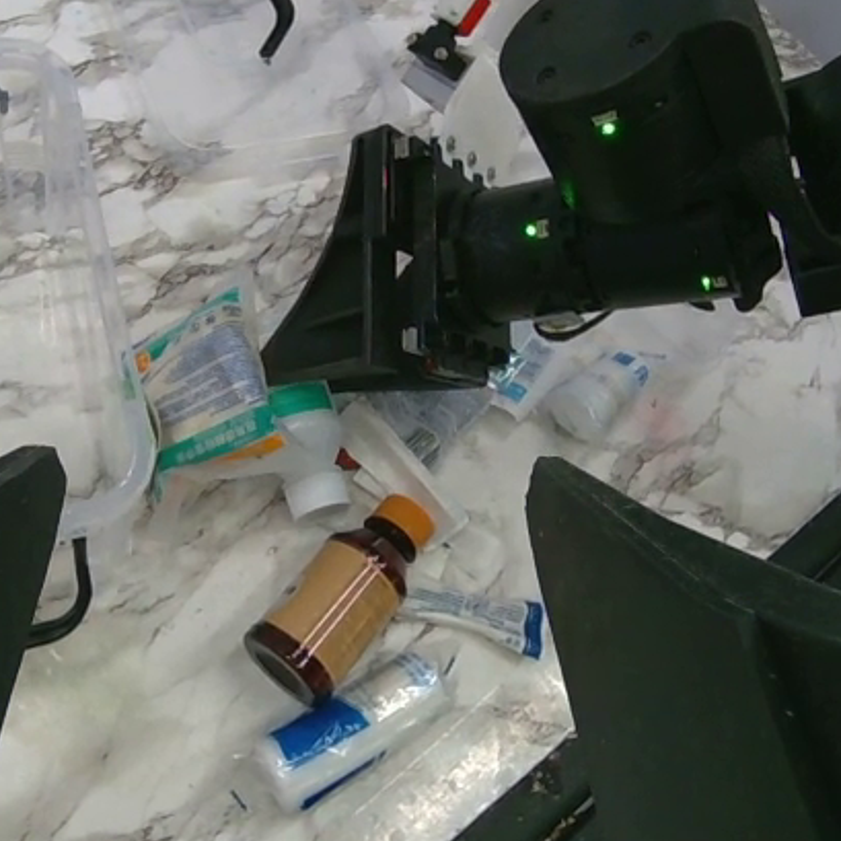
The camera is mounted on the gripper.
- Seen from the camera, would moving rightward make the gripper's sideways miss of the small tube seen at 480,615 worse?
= no
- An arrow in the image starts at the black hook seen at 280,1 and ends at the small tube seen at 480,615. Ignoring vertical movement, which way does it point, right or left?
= right
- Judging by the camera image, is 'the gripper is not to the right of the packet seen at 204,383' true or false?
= false
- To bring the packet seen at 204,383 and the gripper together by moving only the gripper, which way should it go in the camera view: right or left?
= left
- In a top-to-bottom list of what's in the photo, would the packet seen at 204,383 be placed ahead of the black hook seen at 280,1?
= no
